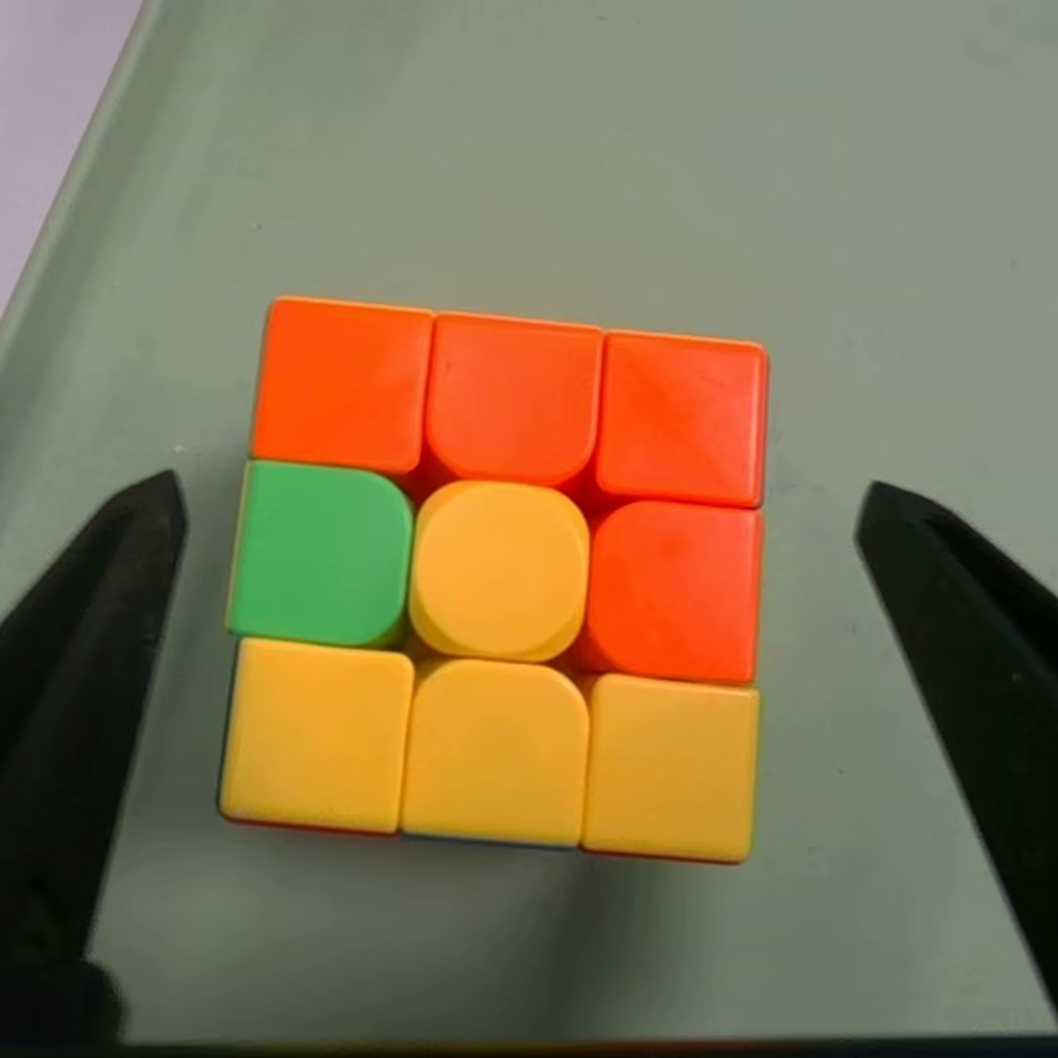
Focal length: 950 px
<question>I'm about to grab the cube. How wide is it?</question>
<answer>18 millimeters wide.</answer>
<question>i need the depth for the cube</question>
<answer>The depth is 98 millimeters.</answer>
